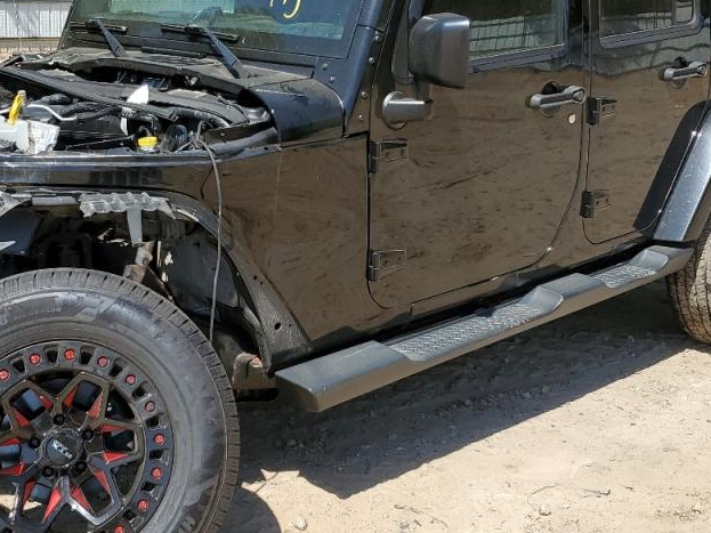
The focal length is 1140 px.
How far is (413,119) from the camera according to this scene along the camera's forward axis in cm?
386

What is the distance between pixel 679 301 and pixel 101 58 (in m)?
2.89

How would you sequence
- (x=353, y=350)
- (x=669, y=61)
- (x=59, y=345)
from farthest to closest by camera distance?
(x=669, y=61) → (x=353, y=350) → (x=59, y=345)

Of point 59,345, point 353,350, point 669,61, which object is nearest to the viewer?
point 59,345

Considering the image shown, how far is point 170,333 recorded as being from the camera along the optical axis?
3.27 metres

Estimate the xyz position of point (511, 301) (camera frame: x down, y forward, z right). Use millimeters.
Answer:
(140, 4620, 622)

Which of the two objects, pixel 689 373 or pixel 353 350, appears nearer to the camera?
pixel 353 350

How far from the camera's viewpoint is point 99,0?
4810 mm

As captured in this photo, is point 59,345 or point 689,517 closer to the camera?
point 59,345

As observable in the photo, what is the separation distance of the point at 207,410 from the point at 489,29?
1837 mm

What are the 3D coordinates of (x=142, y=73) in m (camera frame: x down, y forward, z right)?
(-0.72, 4.16, -0.79)

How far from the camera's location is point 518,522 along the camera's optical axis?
13.1ft

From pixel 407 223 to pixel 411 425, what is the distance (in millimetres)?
1080

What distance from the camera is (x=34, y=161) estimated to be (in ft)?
10.7

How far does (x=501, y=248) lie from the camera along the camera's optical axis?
4.42m

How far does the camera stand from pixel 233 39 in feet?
13.4

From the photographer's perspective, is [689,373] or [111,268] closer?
[111,268]

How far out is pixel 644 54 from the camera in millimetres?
4793

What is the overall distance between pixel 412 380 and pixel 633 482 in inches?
46.8

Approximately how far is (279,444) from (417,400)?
735 mm

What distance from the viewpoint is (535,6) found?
14.4 ft

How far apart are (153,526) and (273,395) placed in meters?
0.97

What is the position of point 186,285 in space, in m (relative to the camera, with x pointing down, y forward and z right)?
(0.06, 3.75, -0.56)
